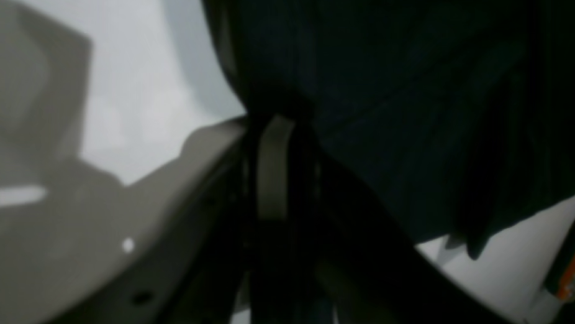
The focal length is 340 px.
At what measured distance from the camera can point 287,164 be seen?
0.089 meters

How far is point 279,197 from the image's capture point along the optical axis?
3.47 inches

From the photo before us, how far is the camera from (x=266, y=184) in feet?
0.289

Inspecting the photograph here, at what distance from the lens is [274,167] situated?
3.49 inches

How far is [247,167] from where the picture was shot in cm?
8.9
